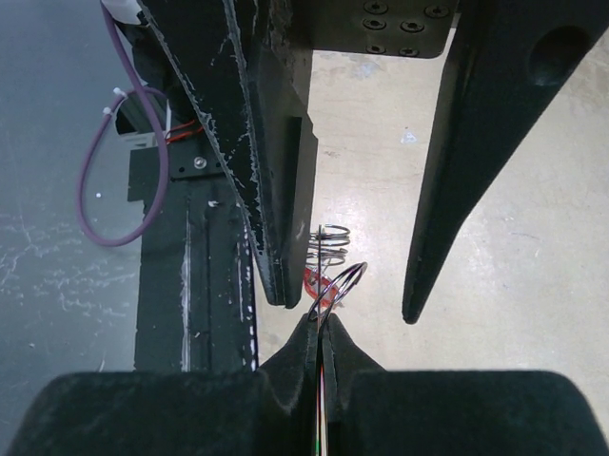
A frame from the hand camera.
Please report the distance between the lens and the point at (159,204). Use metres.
Depth: 0.44 metres.

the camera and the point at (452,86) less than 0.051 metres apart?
no

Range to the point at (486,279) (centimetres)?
Maybe 38 centimetres.

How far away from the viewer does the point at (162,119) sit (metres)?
Roughly 0.48 metres from the viewpoint.

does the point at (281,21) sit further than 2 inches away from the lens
yes

